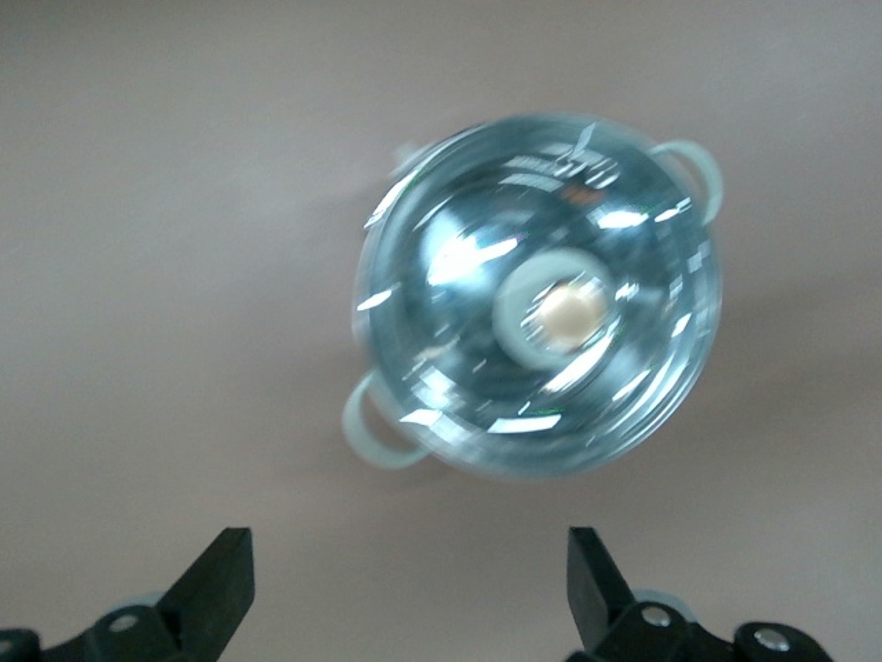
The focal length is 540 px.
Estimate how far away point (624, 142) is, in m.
0.36
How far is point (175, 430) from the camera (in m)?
0.48
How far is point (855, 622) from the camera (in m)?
0.57
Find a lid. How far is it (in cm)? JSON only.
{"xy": [538, 299], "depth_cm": 37.4}
